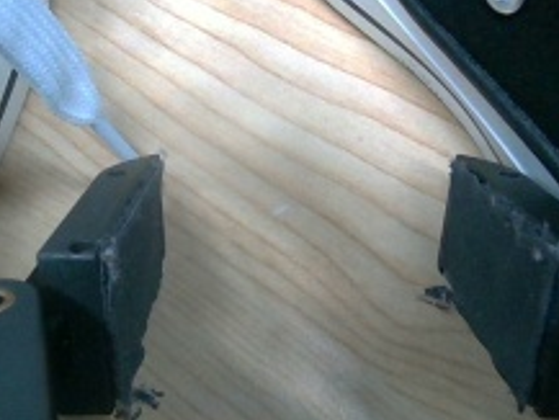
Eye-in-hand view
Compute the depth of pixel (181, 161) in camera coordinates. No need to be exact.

About 119 mm.

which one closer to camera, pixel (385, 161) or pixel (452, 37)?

Pixel (452, 37).

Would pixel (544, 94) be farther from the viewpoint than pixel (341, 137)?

No.

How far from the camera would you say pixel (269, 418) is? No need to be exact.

About 97 mm.

